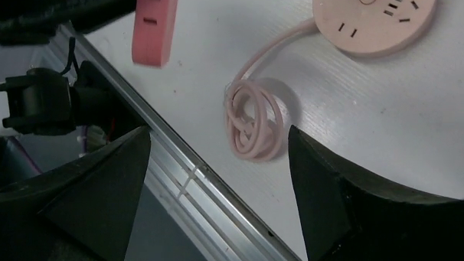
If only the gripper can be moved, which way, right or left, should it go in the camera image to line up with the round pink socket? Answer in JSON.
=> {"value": "right"}
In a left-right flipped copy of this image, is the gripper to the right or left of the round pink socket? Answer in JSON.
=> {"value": "right"}
